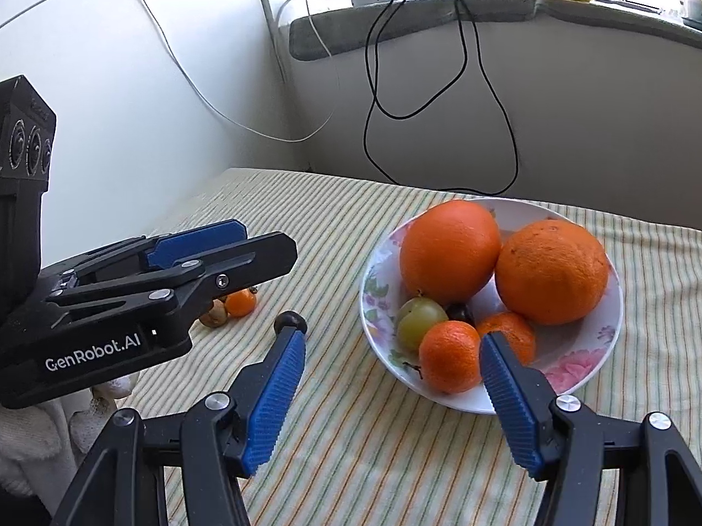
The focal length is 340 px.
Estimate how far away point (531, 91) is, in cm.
41.7
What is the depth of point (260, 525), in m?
0.140
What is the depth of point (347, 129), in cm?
60.0
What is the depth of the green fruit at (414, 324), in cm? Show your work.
True size ≈ 3.3 cm
Endpoints: (397, 344), (434, 302)
Size in pixels = √((434 − 397)² + (344 − 302)²) = 56 px
Distance = focal length × true size ÷ size in pixels = 340 × 3.3 ÷ 56 = 20.0 cm
